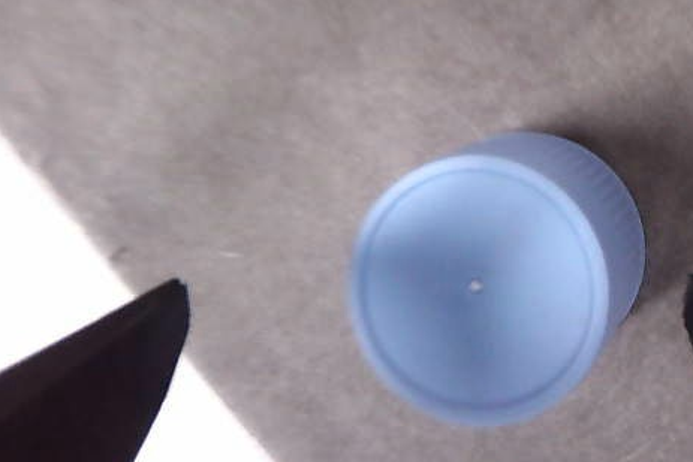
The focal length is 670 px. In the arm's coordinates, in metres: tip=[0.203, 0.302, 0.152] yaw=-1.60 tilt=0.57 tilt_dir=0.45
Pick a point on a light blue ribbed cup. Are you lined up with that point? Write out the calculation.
Light blue ribbed cup: at (502, 254)
Spot straight below the gripper: (466, 289)
Offset right in the picture ≈ 0.007 m
Offset up in the picture ≈ 0.007 m
Picture right, in the arm's axes = (cos(yaw), sin(yaw)) = (cos(-1.60), sin(-1.60)) = (-0.029, -1.000)
Picture up, in the arm's axes = (-sin(yaw), cos(yaw)) = (1.000, -0.029)
Move = offset right × picture right + offset up × picture up = 0.007 × (-0.029, -1.000) + 0.007 × (1.000, -0.029) = (0.007, -0.007) m
Target = tip + move = (0.203, 0.302) + (0.007, -0.007) = (0.210, 0.295) m
Length of the move = √(0.007² + (-0.007)²) = 0.010 m
Lined up (within 0.02 m)? 0.010 < 0.02, so yes
